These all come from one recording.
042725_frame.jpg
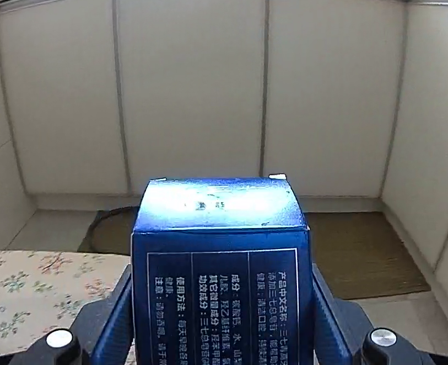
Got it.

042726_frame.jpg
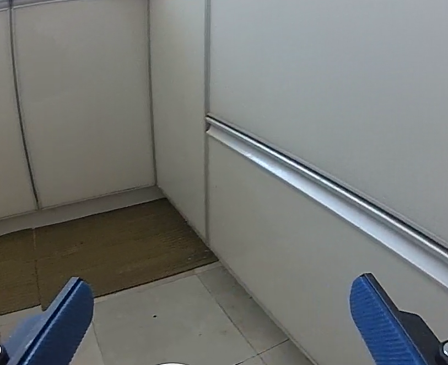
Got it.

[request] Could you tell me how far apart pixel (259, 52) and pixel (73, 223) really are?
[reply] About 33.3 inches.
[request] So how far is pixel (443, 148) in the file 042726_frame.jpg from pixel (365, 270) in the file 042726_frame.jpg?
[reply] Around 7.2 inches, point to point.
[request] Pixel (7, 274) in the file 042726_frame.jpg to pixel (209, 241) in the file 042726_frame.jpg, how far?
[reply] Estimated: 23.5 inches.
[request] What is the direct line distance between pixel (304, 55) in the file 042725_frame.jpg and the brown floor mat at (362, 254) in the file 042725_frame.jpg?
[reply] Roughly 22.8 inches.
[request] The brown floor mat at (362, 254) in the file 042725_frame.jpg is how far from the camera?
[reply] The brown floor mat at (362, 254) in the file 042725_frame.jpg sits about 35.8 inches away.
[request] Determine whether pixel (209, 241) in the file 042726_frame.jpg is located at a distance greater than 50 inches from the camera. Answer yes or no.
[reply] No.
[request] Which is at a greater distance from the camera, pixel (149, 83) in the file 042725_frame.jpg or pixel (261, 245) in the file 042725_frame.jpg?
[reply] Farther: pixel (149, 83) in the file 042725_frame.jpg
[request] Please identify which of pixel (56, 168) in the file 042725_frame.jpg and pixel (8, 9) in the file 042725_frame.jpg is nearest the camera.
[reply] Going with pixel (8, 9) in the file 042725_frame.jpg.
